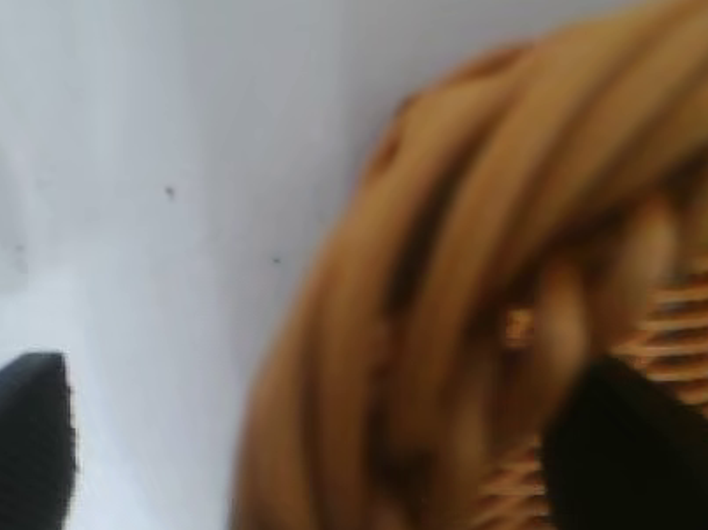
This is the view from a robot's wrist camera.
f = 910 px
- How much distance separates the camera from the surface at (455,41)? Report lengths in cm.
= 15.3
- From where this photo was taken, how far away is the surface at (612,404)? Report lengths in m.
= 0.104
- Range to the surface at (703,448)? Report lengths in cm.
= 9.2
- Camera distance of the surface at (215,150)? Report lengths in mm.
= 148
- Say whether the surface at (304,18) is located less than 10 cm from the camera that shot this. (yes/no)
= no
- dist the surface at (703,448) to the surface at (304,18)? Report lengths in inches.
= 3.5
